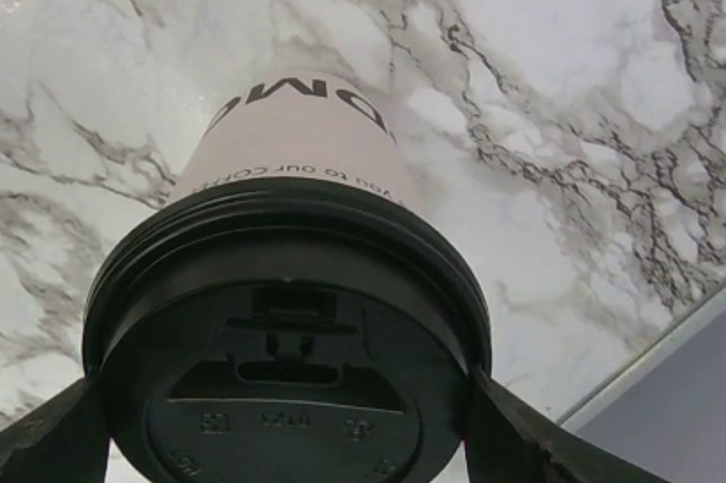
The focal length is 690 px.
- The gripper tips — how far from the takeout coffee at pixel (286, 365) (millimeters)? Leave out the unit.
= 18
